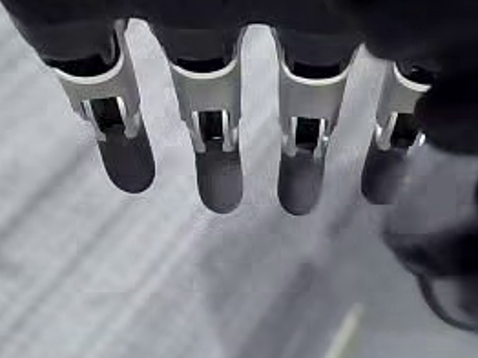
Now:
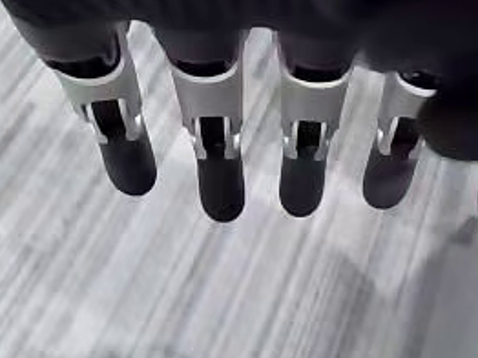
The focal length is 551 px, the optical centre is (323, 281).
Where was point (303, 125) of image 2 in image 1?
on the gripper
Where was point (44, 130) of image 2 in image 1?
out of view
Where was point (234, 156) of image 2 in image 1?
on the gripper
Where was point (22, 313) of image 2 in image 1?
hidden
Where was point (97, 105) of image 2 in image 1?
on the gripper
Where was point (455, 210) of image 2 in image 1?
hidden
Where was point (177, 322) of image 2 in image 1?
hidden
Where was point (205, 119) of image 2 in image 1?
on the gripper
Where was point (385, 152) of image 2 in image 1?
on the gripper
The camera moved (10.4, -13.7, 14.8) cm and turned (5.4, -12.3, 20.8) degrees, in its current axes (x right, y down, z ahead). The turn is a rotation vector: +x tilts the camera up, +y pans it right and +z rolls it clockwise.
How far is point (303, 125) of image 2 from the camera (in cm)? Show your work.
Match in image 1: it moves with the camera, so can't triangulate
Estimated depth ≈ 15.5 cm
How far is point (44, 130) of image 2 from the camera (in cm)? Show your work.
Match in image 1: out of view, so can't triangulate
Estimated depth ≈ 64.3 cm
